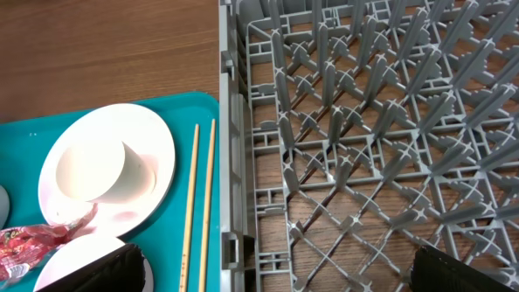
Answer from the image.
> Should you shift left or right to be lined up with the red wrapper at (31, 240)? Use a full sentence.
In this image, the red wrapper at (31, 240) sits on the gripper's left.
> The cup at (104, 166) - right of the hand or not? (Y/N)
N
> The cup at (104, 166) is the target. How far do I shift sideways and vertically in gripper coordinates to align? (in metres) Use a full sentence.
In the gripper's frame, pointing the fingers straight at the cup at (104, 166) calls for a shift of 0.178 metres left and 0.058 metres down.
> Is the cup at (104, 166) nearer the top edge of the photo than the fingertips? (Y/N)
Y.
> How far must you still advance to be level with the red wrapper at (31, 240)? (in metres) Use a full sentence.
Looking down the gripper's axis, the fingertips are behind the red wrapper at (31, 240) by 0.188 metres.
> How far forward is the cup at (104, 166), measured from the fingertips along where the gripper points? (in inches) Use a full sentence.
The axial distance from the jaws to the cup at (104, 166) is 7.3 inches.
